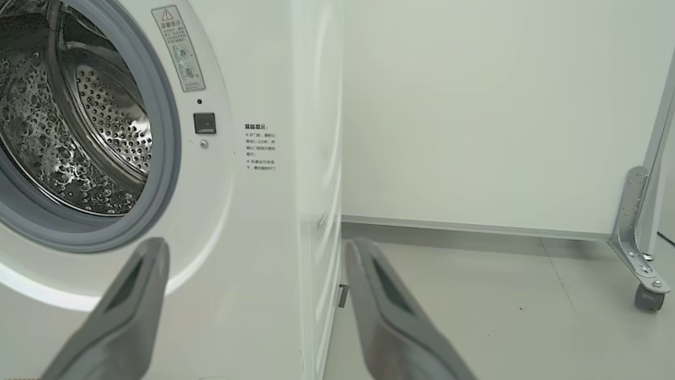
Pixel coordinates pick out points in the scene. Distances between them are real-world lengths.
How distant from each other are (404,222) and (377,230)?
115 mm

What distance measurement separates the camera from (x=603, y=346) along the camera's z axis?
0.861 m

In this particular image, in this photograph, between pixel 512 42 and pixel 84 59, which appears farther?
pixel 512 42

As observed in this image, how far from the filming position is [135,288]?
81 mm

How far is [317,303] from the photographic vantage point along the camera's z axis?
58.8cm

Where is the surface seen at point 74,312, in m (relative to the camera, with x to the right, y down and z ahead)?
(-0.338, 0.159, 0.526)

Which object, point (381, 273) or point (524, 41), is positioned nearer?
point (381, 273)

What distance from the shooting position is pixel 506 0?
3.048 feet

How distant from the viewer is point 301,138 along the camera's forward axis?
0.428m

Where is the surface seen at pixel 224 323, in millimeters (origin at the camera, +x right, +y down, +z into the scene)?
(-130, 155, 508)

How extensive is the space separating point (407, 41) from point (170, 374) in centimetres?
76.9

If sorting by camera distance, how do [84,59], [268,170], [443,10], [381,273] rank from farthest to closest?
[443,10], [84,59], [268,170], [381,273]

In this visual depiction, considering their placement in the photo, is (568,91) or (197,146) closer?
(197,146)

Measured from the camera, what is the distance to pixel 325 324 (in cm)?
70.8

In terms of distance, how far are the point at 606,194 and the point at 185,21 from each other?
3.203 feet

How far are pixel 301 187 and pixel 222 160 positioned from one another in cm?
8.2

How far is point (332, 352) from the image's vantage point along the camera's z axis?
0.797m

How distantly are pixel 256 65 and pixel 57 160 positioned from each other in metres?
0.447

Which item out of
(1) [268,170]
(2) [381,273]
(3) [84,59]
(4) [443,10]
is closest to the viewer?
(2) [381,273]

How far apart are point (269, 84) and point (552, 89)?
76.4 centimetres

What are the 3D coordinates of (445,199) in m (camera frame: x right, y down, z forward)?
(0.239, 0.023, 1.116)

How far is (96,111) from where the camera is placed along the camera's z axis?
30.39 inches

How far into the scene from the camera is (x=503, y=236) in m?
1.224
